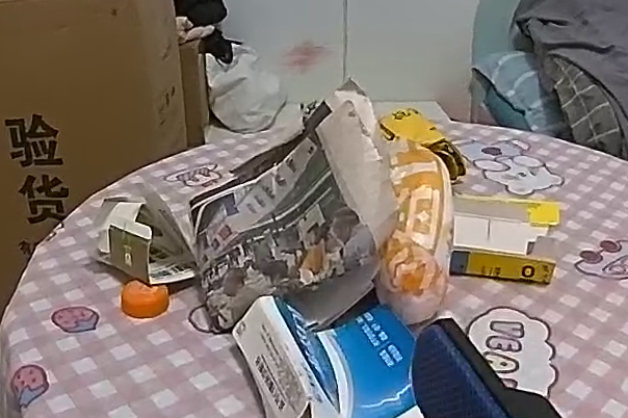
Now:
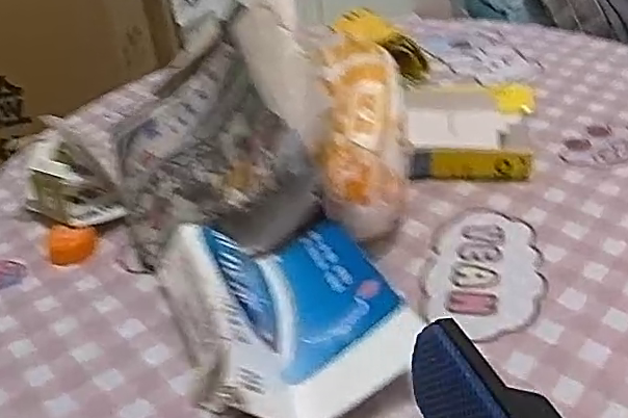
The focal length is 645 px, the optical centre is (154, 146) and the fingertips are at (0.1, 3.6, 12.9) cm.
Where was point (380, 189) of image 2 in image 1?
[431, 283]
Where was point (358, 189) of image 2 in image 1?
[414, 282]
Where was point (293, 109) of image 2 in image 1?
[368, 208]
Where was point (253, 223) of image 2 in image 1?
[315, 299]
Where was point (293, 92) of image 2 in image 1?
[369, 193]
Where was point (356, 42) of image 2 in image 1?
[416, 149]
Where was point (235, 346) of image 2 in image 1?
[315, 405]
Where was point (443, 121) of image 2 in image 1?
[483, 227]
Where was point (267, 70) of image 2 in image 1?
[347, 170]
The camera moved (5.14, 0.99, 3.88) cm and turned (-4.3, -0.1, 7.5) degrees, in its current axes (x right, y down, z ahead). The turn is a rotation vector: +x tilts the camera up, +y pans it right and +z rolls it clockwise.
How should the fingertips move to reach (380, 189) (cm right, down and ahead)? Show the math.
In image 1: (431, 283)
Lens distortion: too large to triangulate
Estimated depth ≈ 27.4 cm
Right of the camera ≈ 10.0 cm
Down from the camera ≈ 1.9 cm
From the fingertips = (right, down, depth) - fingertips = (10.0, 1.9, 27.4) - (0.1, 3.6, 12.9) = (9.9, -1.7, 14.5) cm
Would the fingertips close on that exact spot? no
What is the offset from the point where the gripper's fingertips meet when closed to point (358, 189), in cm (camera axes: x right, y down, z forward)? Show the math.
In image 1: (414, 282)
Lens distortion: too large to triangulate
Estimated depth ≈ 27.7 cm
Right of the camera ≈ 9.1 cm
Down from the camera ≈ 1.9 cm
From the fingertips = (right, down, depth) - fingertips = (9.1, 1.9, 27.7) - (0.1, 3.6, 12.9) = (9.0, -1.7, 14.8) cm
Would the fingertips close on that exact spot? no
